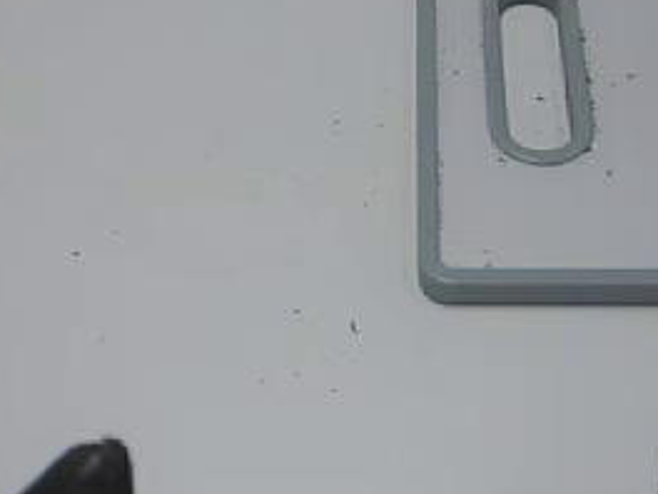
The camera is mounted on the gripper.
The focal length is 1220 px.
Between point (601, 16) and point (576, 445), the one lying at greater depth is point (601, 16).
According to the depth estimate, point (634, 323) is 414 mm from the camera.
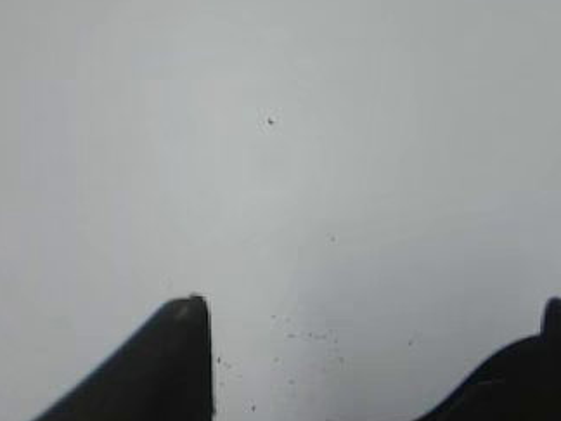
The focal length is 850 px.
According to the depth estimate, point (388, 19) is 334 mm from the camera.
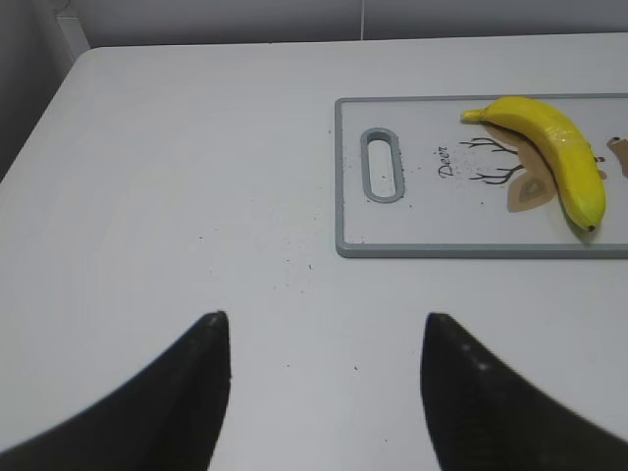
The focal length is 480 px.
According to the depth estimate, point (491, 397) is 80 mm from the camera.
